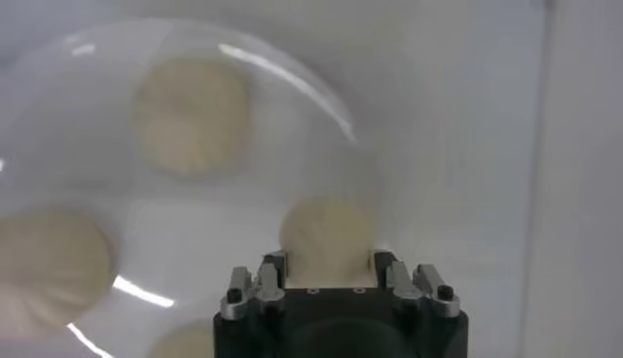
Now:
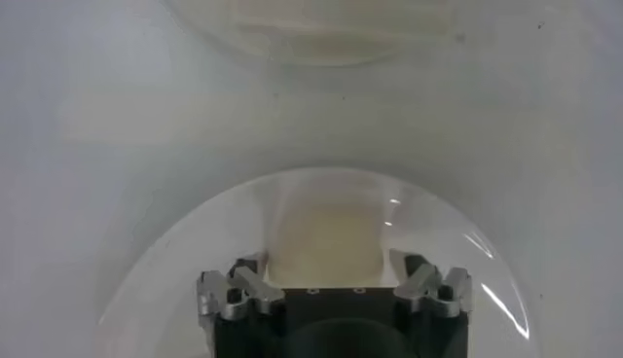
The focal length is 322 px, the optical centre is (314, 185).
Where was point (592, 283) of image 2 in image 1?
[465, 166]
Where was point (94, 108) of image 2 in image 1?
out of view
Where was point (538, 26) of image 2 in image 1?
out of view
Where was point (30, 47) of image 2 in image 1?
out of view
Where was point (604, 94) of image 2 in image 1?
out of view
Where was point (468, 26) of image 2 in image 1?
out of view
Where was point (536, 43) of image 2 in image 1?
out of view
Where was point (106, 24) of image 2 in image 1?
out of view
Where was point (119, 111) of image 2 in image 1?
out of view
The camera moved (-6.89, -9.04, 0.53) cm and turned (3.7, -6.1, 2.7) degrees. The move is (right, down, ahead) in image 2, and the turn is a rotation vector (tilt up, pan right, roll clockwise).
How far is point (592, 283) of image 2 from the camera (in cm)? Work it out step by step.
In image 1: (465, 166)
Lens distortion: small
Without the rotation = (465, 166) rotated by (-3.7, 6.1, -2.7) degrees = (508, 178)
Parallax in y = 178 - 283 = -105 px
Pixels from centre = 178 - 185 = -7 px
Depth = (focal length × move down - pixels from centre × move ahead) / parallax = (322 × (-9.04) - (-7) × 0.53) / (-105) = (-2910.88 - (-3.71)) / (-105) = -2907.17 / (-105) = 27.7 cm
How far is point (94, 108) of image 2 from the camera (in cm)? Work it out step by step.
In image 1: out of view, so can't triangulate
Depth ≈ 22.5 cm
